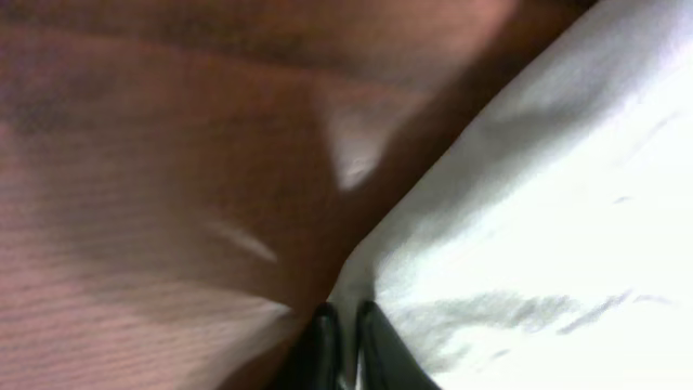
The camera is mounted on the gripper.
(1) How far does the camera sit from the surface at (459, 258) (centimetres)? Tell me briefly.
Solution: The surface at (459, 258) lies at roughly 9.8 centimetres from the camera.
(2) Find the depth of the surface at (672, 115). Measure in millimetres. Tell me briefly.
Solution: The distance from the camera to the surface at (672, 115) is 101 millimetres.
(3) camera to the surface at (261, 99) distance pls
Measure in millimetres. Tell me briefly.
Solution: The surface at (261, 99) has a depth from the camera of 76 millimetres.
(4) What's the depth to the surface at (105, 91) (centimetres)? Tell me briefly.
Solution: From the viewpoint of this photo, the surface at (105, 91) is 6.9 centimetres away.
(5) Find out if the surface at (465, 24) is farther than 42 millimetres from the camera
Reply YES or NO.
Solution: YES.
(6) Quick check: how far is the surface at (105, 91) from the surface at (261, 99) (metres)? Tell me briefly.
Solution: Going straight from the surface at (105, 91) to the surface at (261, 99) covers 0.030 metres.
